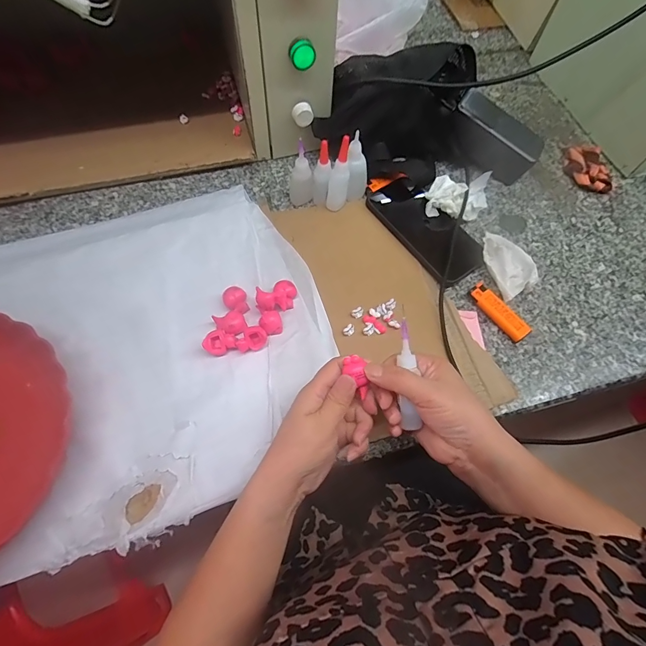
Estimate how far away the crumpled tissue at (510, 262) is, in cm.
46.5
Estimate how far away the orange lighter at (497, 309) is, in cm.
44.0
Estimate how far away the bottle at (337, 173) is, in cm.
46.7
